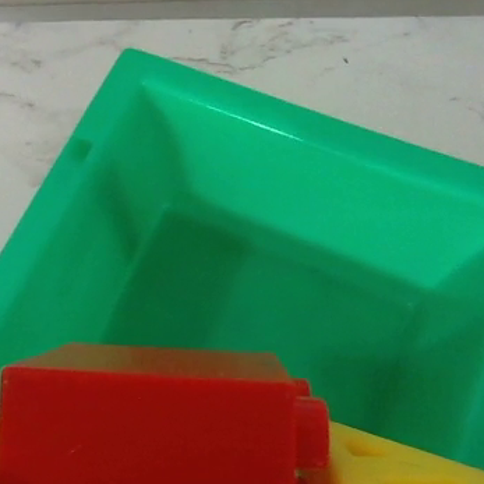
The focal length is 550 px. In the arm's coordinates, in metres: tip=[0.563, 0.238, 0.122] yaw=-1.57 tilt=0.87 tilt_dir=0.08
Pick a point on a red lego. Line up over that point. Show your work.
Red lego: at (144, 456)
Spot straight below the gripper: (167, 449)
Offset right in the picture ≈ -0.001 m
Offset up in the picture ≈ -0.003 m
Picture right, in the arm's axes = (cos(yaw), sin(yaw)) = (cos(-1.57), sin(-1.57)) = (0.001, -1.000)
Picture up, in the arm's axes = (-sin(yaw), cos(yaw)) = (1.000, 0.001)
Move = offset right × picture right + offset up × picture up = -0.001 × (0.001, -1.000) + (-0.003) × (1.000, 0.001) = (-0.003, 0.001) m
Goal = tip + move = (0.563, 0.238) + (-0.003, 0.001) = (0.560, 0.239) m
Length of the move = √((-0.003)² + 0.001²) = 0.003 m
Lined up before the move (within 0.02 m)? 0.003 < 0.02, so yes
